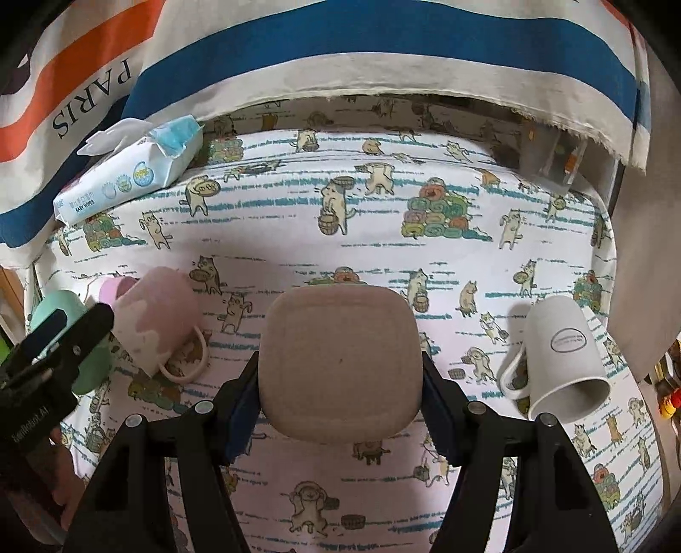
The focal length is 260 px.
est. distance the beige square cup at (339, 362) to pixel (339, 309) (inches) ... 0.9
est. distance pixel (444, 177) to pixel (527, 363) (inches) ... 7.8
est. distance pixel (456, 406) to pixel (471, 201) (inches) ... 8.5
